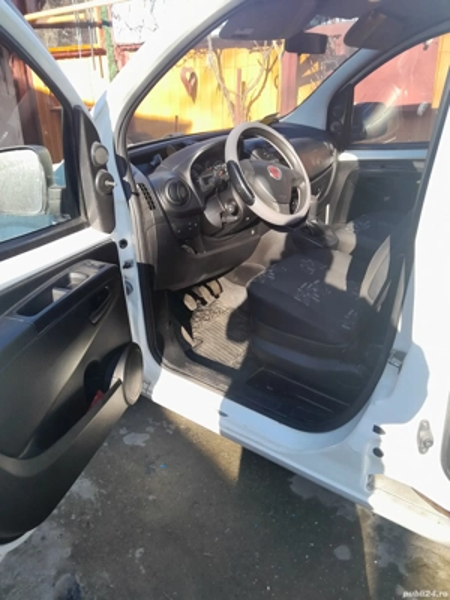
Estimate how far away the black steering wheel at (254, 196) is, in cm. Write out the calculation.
Opposite edges: (235, 126), (302, 221)
Actual size ≈ 38.9 cm
Size in pixels = √((302 - 235)² + (221 - 126)²) = 116 px
Focal length ≈ 450 px
Distance = focal length · actual size / size in pixels = 450 · 38.9 / 116 = 150.9 cm
